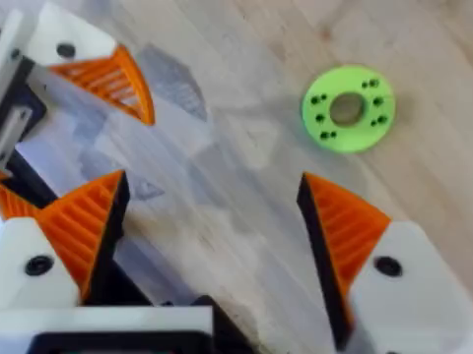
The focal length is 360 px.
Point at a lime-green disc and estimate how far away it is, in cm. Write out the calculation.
Pixel: (352, 79)
Edge pixels: (316, 141), (381, 76)
Size in the image = √((381 − 316)² + (141 − 76)²) = 92 px
Real size ≈ 8.8 cm
Distance = focal length × real size / size in the image = 360 × 8.8 / 92 = 34.4 cm
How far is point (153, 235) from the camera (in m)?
0.45
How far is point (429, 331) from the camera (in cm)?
9.9
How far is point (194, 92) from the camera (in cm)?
40.3
